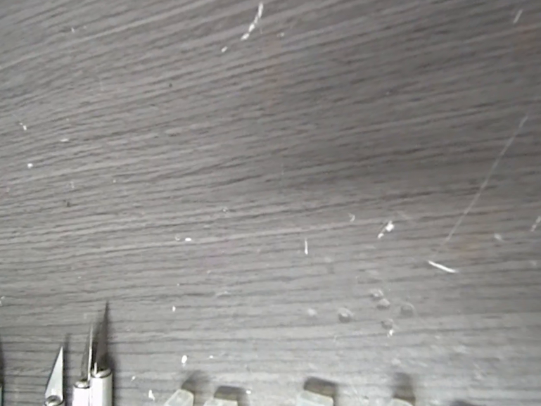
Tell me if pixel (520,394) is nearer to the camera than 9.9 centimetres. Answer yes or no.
No.

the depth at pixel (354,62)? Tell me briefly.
13.7 centimetres from the camera.

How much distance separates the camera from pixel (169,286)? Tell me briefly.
Looks like 17.6 centimetres.

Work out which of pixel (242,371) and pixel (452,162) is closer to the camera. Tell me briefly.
Pixel (452,162), by the look of it.

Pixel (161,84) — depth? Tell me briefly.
Close to 16.7 centimetres.

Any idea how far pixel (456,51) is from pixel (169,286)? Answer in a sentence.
It's about 12.1 centimetres.

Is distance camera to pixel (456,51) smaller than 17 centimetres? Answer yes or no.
Yes.

